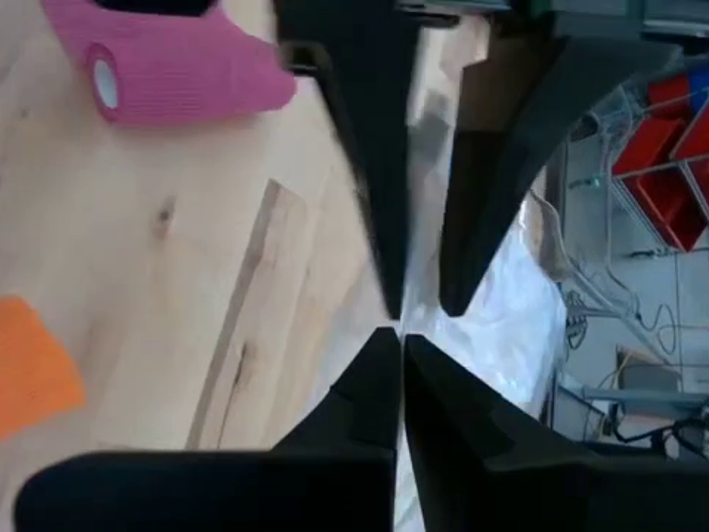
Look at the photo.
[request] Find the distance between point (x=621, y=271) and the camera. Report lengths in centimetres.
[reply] 314.3cm
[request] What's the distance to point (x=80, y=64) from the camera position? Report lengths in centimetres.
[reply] 22.4cm
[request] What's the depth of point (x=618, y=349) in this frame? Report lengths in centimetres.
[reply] 300.9cm
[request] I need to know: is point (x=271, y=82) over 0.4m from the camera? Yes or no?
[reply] no
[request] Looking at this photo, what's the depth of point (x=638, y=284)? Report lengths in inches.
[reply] 128.6in
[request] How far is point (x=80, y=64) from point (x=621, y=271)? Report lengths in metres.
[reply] 3.482m
